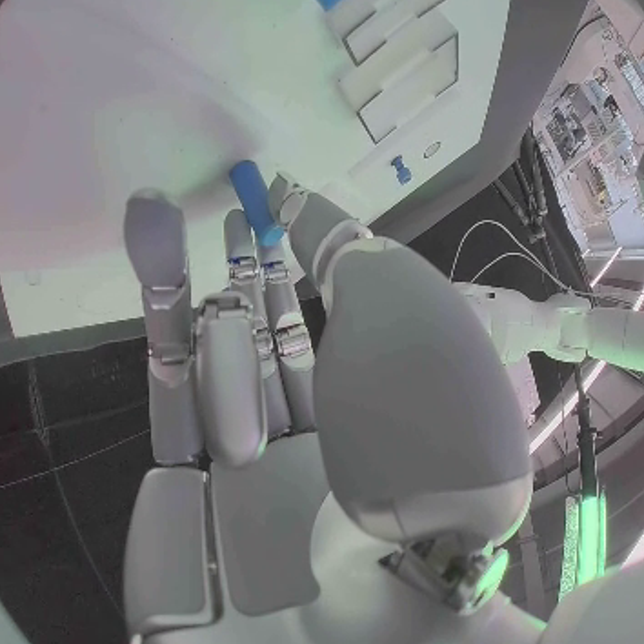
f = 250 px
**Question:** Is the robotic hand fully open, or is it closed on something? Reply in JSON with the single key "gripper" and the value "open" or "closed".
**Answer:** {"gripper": "closed"}

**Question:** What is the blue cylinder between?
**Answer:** The blue cylinder is between the robotic hand's thumb and fingertips.

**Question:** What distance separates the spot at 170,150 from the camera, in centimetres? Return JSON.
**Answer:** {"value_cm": 9.7}

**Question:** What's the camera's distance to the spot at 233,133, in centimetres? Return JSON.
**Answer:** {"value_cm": 10.9}

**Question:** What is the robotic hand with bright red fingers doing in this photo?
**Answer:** The hand's fingers are grey, not bright red, and it is pinching a small cylinder.

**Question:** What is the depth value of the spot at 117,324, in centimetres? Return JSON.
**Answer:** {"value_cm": 21.7}

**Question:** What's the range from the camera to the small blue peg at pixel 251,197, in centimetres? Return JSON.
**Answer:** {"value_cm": 12.0}

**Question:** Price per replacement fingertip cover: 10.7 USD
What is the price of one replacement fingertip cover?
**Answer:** 10.7 USD

